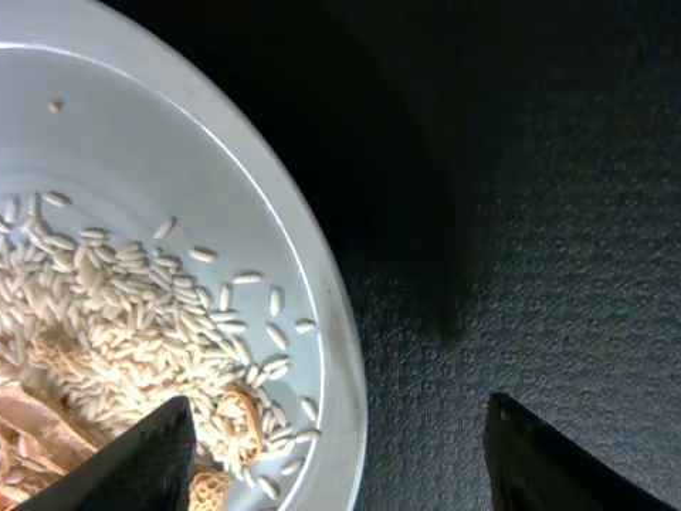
how far away is the spot at pixel column 219, row 315 from the spot at pixel column 50, row 405
A: 29 millimeters
B: 48 millimeters
C: 18 millimeters
B

what depth is the spot at pixel column 219, row 315 at
A: 225 millimeters
B: 117 millimeters
B

Estimate how far from the lens the spot at pixel column 660, row 151 is.
A: 96 millimeters
B: 148 millimeters
A

How distant is the spot at pixel column 292, row 484 from the spot at pixel column 457, row 98?
A: 313 millimeters
B: 108 millimeters
C: 184 millimeters
B

Guess how far the spot at pixel column 302, row 251 is from the lens.
A: 334 millimeters
B: 109 millimeters
C: 582 millimeters
D: 191 millimeters
B

